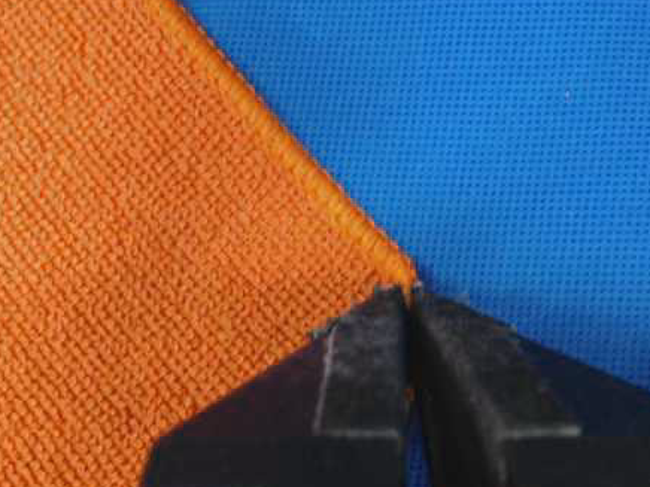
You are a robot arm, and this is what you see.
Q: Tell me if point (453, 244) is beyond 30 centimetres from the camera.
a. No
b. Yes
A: a.
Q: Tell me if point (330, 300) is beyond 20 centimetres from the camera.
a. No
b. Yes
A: a.
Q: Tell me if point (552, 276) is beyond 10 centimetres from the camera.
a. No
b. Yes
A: b.
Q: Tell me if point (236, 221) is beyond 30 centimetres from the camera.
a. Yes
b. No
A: b.
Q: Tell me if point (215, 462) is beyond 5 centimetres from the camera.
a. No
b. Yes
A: b.
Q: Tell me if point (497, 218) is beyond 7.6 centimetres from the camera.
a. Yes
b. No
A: a.
